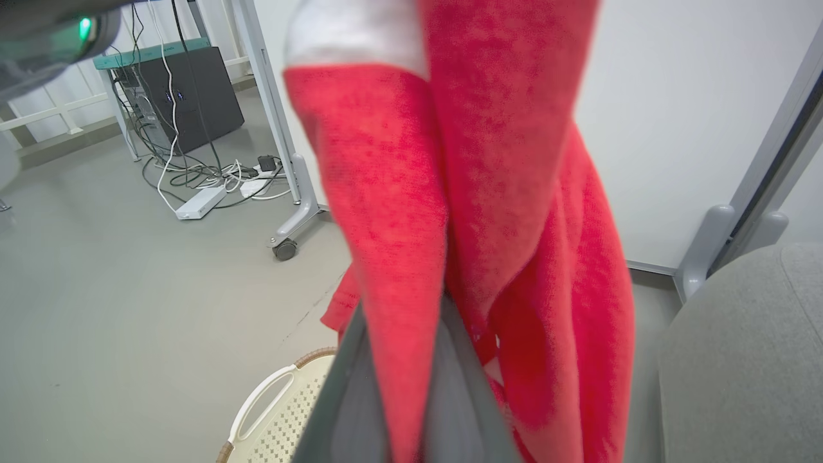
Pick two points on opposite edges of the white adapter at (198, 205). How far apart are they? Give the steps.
Real span ≈ 20.6 cm
Endpoints: (181, 219), (223, 186)
Span in the image = sqrt((223 - 181)^2 + (219 - 186)^2) = 53 px
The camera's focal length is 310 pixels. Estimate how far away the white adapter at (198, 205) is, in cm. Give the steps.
Depth = focal length * real span / span in the image = 310 * 20.6 / 53 = 120.5 cm
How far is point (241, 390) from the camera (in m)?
0.579
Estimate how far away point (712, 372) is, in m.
0.305
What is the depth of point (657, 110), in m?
0.488
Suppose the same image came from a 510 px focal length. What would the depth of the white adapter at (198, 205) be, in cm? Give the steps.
Depth = focal length * real span / span in the image = 510 * 20.6 / 53 = 198.2 cm
